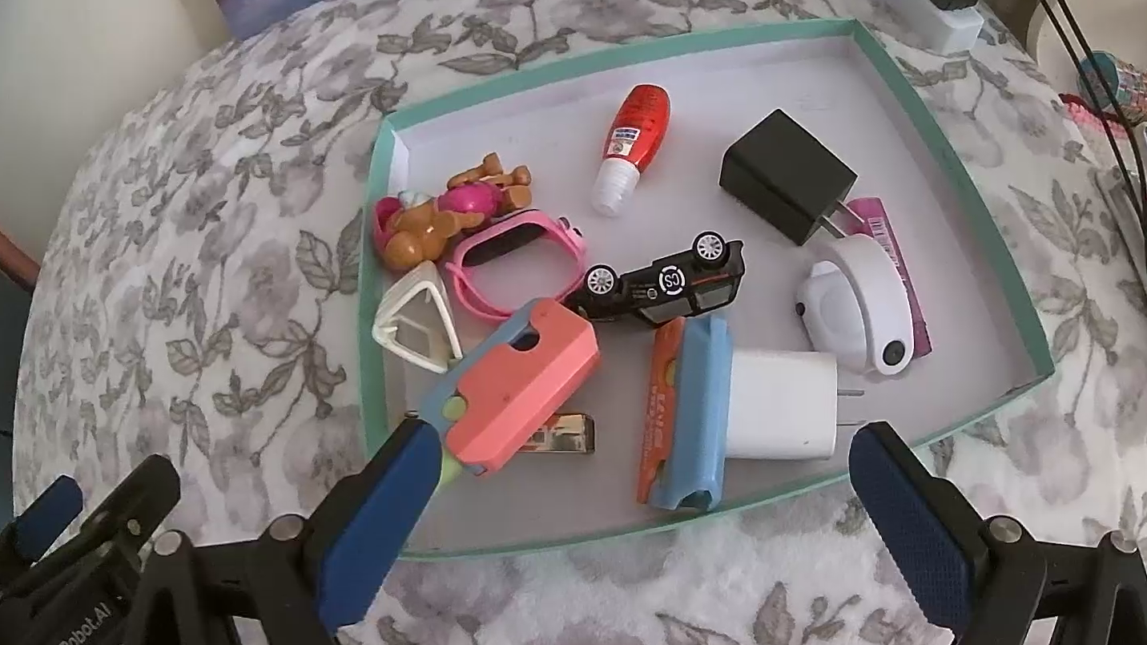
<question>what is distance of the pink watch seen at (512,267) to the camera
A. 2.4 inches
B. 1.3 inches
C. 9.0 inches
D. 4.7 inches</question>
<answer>C</answer>
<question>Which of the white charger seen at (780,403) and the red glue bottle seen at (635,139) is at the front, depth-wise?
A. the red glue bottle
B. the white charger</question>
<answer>B</answer>
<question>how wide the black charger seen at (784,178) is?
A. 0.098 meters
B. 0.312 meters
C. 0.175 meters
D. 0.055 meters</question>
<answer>D</answer>
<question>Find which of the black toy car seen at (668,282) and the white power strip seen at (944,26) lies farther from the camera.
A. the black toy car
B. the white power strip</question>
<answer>B</answer>
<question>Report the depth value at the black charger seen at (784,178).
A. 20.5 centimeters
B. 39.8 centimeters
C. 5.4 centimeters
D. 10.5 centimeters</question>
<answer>A</answer>
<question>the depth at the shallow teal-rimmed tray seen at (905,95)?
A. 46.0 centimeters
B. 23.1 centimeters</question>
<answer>B</answer>
